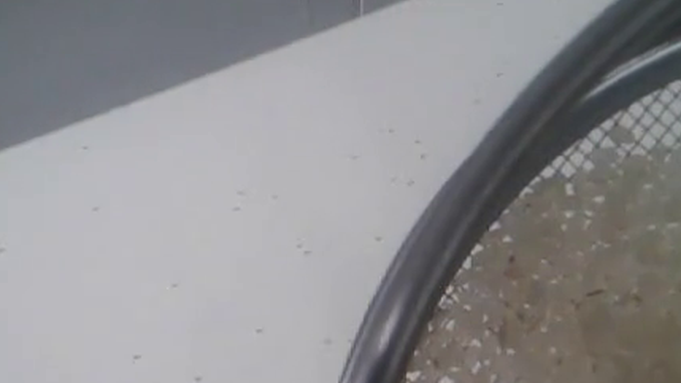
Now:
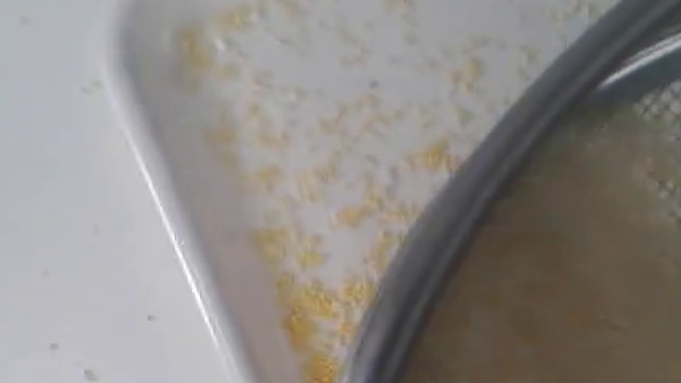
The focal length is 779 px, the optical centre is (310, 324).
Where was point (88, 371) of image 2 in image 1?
out of view
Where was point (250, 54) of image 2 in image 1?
out of view
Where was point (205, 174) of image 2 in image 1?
out of view
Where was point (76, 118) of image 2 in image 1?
out of view
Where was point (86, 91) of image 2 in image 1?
out of view
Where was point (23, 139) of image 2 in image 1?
out of view
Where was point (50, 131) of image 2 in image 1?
out of view
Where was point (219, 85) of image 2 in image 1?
out of view
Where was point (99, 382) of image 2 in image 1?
out of view
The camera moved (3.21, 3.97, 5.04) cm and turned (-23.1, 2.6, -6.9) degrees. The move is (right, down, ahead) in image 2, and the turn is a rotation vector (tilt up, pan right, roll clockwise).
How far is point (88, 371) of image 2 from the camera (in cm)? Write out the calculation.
In image 1: out of view, so can't triangulate
Estimated depth: about 21.8 cm
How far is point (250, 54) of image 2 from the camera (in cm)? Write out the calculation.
In image 1: out of view, so can't triangulate
Estimated depth: about 21.7 cm
